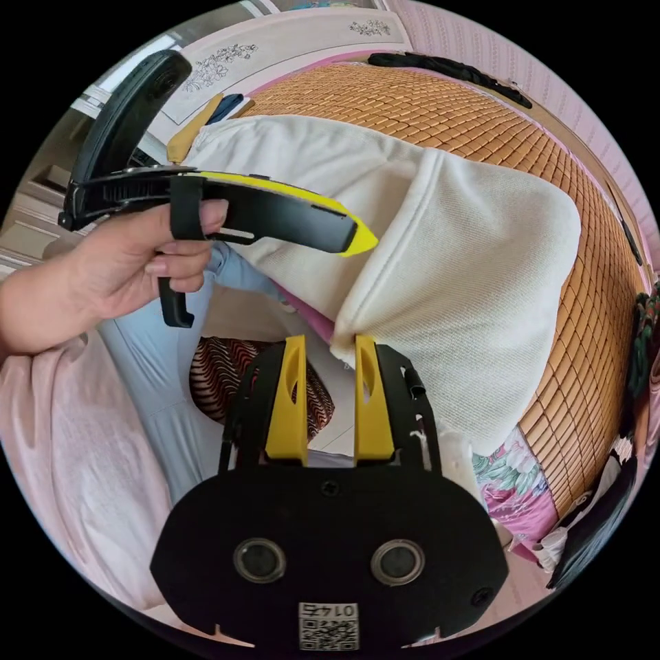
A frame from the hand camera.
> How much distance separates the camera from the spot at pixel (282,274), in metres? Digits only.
0.212
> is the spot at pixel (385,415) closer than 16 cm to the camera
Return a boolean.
true
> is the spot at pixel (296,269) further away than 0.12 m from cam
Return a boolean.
true
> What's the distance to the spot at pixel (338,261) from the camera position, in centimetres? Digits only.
18.7
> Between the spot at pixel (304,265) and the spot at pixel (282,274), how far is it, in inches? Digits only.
1.2
